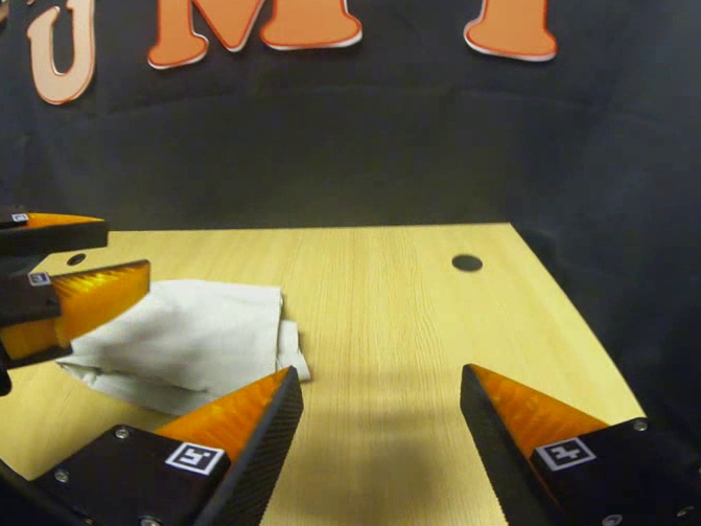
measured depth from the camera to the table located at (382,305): 0.47 metres
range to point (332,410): 0.33 metres
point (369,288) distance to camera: 0.51 metres
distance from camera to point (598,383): 0.30 metres
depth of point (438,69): 0.42 metres
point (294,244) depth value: 0.63 metres
